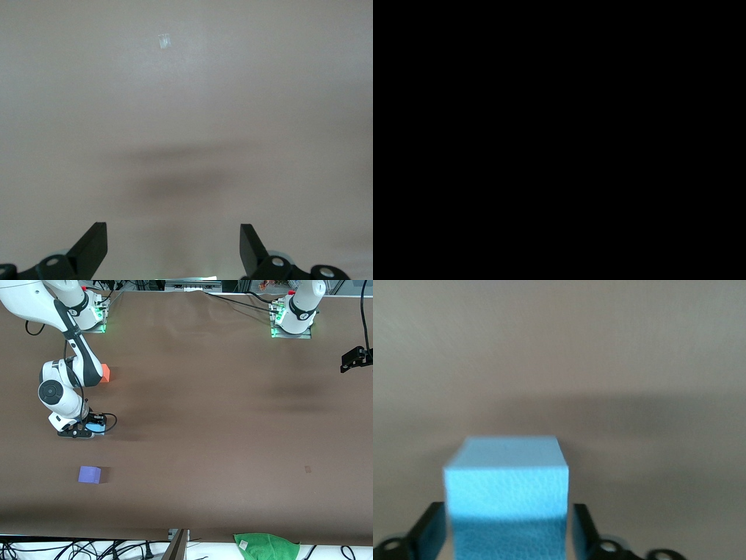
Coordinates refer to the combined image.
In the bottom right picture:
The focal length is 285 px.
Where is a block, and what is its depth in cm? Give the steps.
Location: (506, 522)
Edge pixels: (447, 509), (567, 507)
Span in the image = sqrt((567 - 447)^2 + (509 - 507)^2) = 120 px
True span: about 5.7 cm
Depth = focal length * true span / span in the image = 285 * 5.7 / 120 = 13.5 cm
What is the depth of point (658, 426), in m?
0.20
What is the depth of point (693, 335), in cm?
18.9
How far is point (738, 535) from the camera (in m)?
0.21
